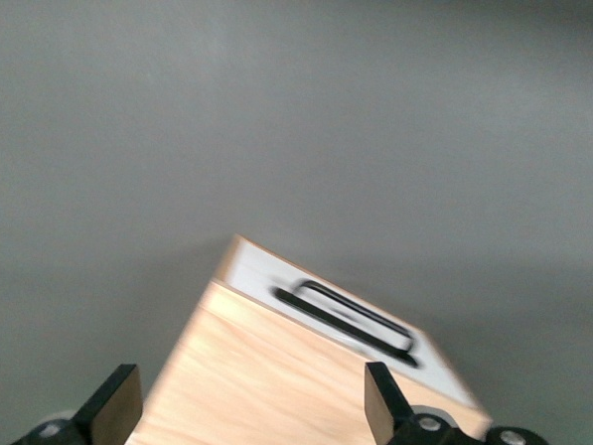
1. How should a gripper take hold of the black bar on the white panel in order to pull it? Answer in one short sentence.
Line the fingers up across the bar, close them on either side of it, and pull gently straight away from the white panel.
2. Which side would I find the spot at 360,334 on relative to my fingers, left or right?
right
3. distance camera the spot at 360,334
45.7 cm
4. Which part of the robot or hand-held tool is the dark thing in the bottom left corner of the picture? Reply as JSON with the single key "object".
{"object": "gripper finger"}
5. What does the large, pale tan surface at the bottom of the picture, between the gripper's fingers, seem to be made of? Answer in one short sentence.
It seems to be made of light-coloured wood with a visible grain.
